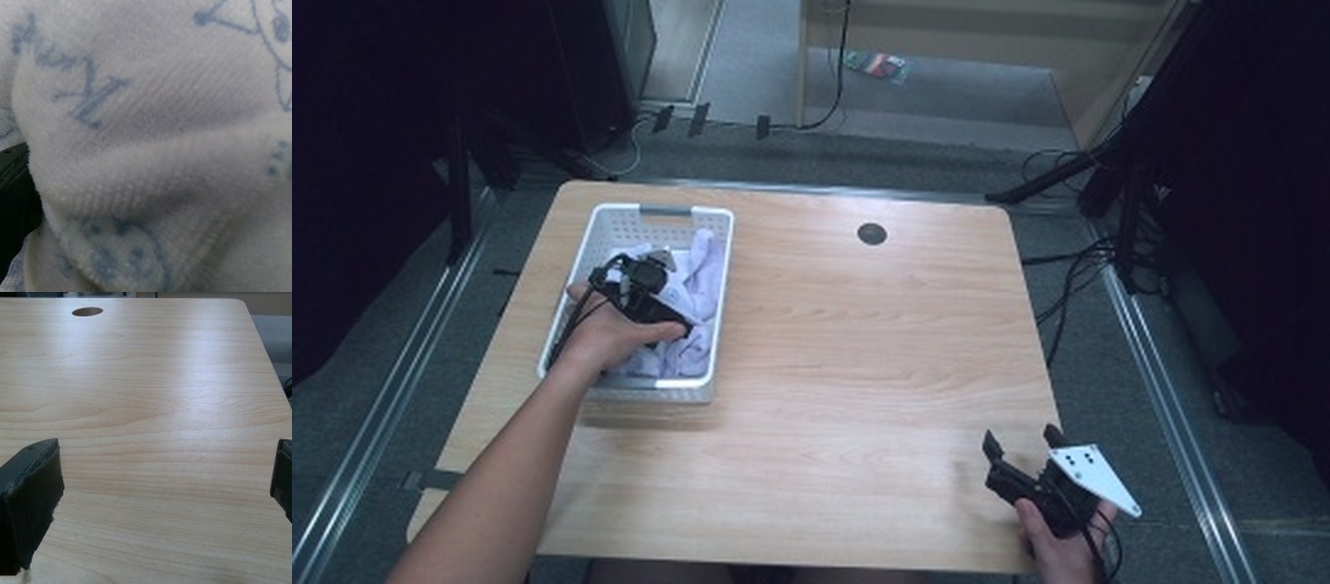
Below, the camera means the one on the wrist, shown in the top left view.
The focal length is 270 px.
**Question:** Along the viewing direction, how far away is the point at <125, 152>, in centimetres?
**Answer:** 6.1 centimetres

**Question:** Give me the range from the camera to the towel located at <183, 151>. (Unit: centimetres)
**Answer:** 5.8 centimetres

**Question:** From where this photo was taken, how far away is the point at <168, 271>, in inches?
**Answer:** 2.4 inches

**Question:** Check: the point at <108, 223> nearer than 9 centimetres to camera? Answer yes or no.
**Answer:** yes

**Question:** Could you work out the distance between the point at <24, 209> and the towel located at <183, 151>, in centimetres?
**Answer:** 5.0 centimetres

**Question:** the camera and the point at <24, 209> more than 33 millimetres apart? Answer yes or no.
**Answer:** yes

